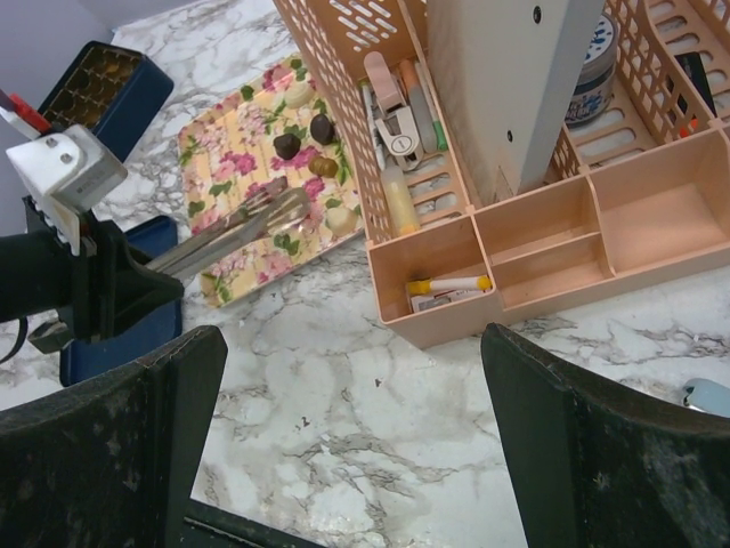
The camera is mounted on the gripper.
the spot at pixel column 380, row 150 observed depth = 0.47 metres
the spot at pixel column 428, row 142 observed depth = 0.44 metres
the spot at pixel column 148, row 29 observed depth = 0.79 metres
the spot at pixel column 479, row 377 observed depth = 0.37 metres
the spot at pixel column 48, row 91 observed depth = 0.74 metres
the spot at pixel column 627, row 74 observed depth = 0.38 metres
